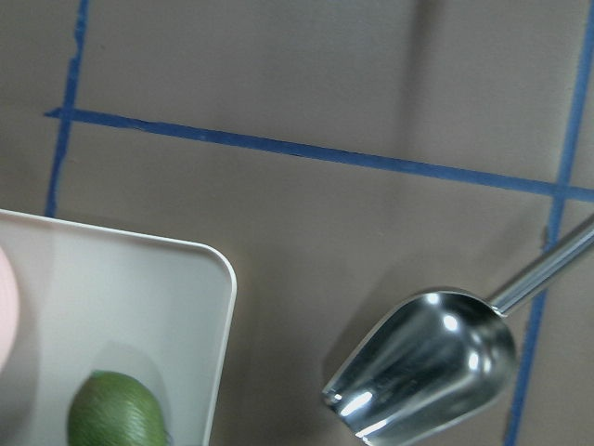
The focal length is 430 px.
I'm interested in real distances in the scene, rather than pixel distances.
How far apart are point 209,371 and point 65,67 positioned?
10.82 inches

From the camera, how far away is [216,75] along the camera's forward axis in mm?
347

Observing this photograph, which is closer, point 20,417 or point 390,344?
point 390,344

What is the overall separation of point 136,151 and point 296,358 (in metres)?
0.21

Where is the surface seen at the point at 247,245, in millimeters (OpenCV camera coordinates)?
(-41, 20, 350)

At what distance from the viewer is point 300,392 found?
0.35m

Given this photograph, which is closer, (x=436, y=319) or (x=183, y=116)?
(x=436, y=319)

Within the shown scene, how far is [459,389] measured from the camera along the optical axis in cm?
31.9

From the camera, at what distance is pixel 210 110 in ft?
1.14

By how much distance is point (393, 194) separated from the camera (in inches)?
13.57

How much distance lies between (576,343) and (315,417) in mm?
220

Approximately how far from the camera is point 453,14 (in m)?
0.34

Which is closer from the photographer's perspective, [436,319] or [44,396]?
[436,319]

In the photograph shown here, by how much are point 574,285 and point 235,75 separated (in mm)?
320

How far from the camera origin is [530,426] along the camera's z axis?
348mm

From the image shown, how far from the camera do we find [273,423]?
354 mm

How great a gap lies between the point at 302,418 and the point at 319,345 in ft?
0.21

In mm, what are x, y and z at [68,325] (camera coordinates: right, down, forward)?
(-190, 86, 353)

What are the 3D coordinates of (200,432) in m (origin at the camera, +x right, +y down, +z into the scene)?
(-0.081, 0.173, 0.352)

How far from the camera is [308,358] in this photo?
0.35 m

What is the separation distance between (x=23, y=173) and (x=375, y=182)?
11.39 inches
